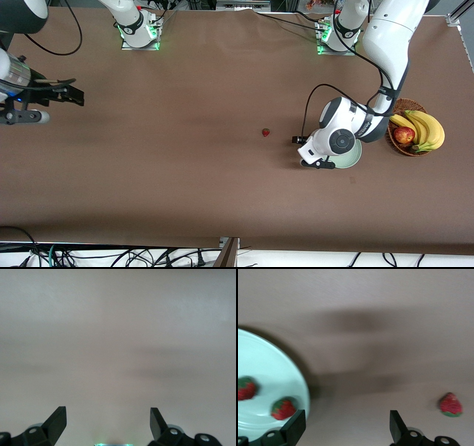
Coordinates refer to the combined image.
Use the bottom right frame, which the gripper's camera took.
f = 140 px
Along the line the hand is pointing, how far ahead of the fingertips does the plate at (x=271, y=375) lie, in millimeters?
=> ~54 mm
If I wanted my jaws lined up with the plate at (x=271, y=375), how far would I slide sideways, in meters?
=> left by 0.120 m
